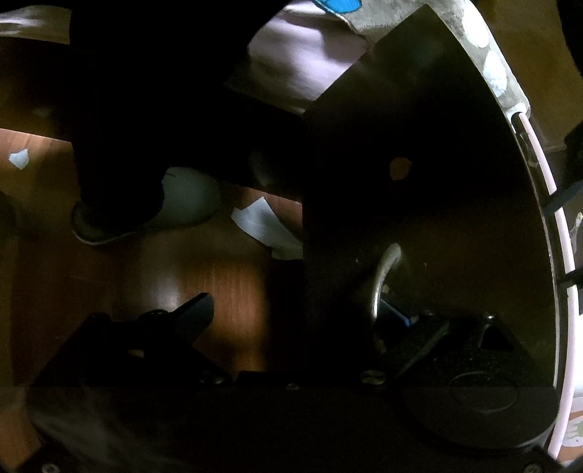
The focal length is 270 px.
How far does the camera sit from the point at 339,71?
0.27 meters

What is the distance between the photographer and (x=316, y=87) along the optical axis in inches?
11.11

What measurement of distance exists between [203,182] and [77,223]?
220mm

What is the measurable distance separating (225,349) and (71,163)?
41.5 cm

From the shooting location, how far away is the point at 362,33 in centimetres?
23.2

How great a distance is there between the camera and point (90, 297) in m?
0.30

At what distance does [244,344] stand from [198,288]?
0.12 metres

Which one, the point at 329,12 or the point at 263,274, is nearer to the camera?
the point at 329,12

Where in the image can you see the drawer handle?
(383, 280)

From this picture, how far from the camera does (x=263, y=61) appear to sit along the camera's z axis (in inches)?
9.82

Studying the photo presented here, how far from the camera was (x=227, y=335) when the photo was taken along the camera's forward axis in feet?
1.39

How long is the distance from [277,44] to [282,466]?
0.32 m

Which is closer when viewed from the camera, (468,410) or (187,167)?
(468,410)

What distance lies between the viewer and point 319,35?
240 mm

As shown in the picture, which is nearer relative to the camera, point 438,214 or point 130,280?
point 438,214

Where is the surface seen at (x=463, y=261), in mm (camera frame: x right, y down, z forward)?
(68, 10, 93)

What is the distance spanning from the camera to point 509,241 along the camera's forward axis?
0.258 feet

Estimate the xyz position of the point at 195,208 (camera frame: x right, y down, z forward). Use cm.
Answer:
(-15.9, -4.6, 41.4)
